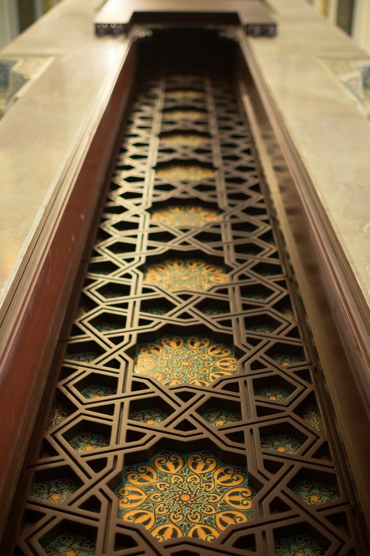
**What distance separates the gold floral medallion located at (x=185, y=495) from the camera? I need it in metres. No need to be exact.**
Depth: 1.5 m.

